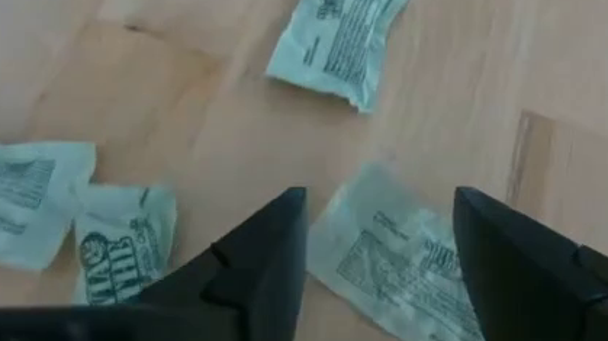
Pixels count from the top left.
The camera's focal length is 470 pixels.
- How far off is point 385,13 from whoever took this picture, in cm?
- About 13.9 centimeters.
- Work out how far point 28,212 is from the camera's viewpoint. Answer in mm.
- Close to 124 millimeters.
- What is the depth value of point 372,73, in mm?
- It's 136 millimeters away.
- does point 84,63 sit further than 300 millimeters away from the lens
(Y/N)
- N
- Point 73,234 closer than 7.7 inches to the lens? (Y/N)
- Y
